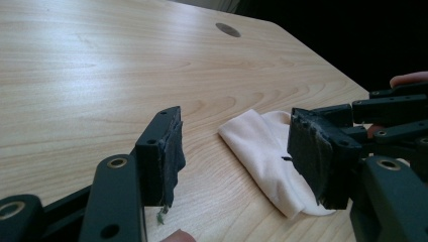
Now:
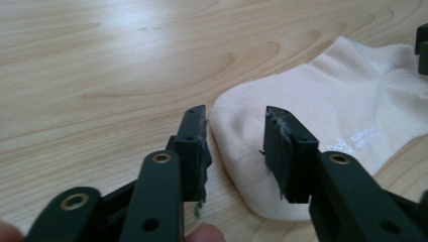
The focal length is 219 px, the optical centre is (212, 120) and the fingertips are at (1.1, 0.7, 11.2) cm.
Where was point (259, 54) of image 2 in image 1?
[222, 104]
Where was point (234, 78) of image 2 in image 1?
[205, 118]
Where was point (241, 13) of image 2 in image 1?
[206, 74]
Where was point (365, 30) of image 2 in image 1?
[292, 97]
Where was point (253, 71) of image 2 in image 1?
[218, 115]
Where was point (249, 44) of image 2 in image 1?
[214, 96]
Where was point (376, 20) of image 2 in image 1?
[298, 92]
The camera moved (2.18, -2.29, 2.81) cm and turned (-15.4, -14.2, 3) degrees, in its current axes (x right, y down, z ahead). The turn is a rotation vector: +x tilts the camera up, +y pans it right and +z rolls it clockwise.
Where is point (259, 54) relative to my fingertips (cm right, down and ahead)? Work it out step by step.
In image 1: (222, 104)
Lens distortion: small
Without the rotation = (222, 104) rotated by (15.4, 14.2, -3) degrees = (278, 38)
Parallax in x = 278 - 259 = 19 px
Pixels from centre = 278 - 212 = 66 px
Depth = (focal length * move right - pixels from centre * move ahead) / parallax = (219 * 2.18 - 66 * 2.81) / 19 = (477.42 - 185.46) / 19 = 291.96 / 19 = 15.4 cm
Right of the camera = (x - centre x) * depth / focal length = (259 - 212) * 15.4 / 219 = 3.3 cm
Down from the camera = (y - centre y) * depth / focal length = (54 - 120) * 15.4 / 219 = -4.6 cm
From the fingertips = (right, down, depth) - fingertips = (3.3, -4.6, 15.4) - (1.1, 0.7, 11.2) = (2.2, -5.3, 4.2) cm
If I closed now, would that point be between the fingertips? no
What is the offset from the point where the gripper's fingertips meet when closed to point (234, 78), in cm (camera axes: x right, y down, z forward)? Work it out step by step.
In image 1: (205, 118)
Lens distortion: small
Without the rotation = (205, 118) rotated by (15.4, 14.2, -3) degrees = (259, 55)
Parallax in x = 259 - 234 = 25 px
Pixels from centre = 259 - 212 = 47 px
Depth = (focal length * move right - pixels from centre * move ahead) / parallax = (219 * 2.18 - 47 * 2.81) / 25 = (477.42 - 132.07) / 25 = 345.35 / 25 = 13.8 cm
Right of the camera = (x - centre x) * depth / focal length = (234 - 212) * 13.8 / 219 = 1.4 cm
Down from the camera = (y - centre y) * depth / focal length = (78 - 120) * 13.8 / 219 = -2.6 cm
From the fingertips = (right, down, depth) - fingertips = (1.4, -2.6, 13.8) - (1.1, 0.7, 11.2) = (0.3, -3.3, 2.6) cm
If I closed now, would that point be between the fingertips? no
